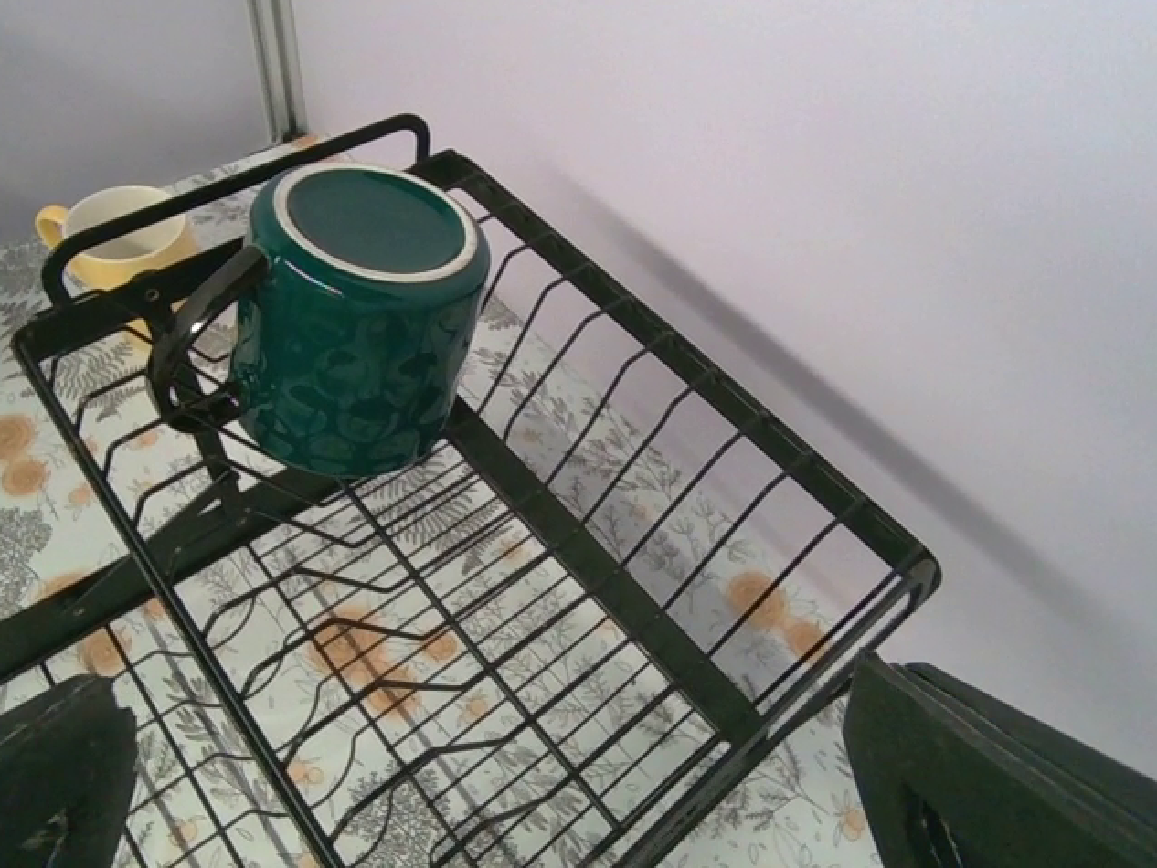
width of the dark green glazed ceramic mug? 8.9 cm
Compute the depth of the rack in camera coordinates. 48.0 cm
What's the distance to the dark green glazed ceramic mug from the camera position? 24.2 cm
Find the real distance, not the image one, between the rack seen at (485, 653) and the dark green glazed ceramic mug seen at (350, 282). 30.1 cm
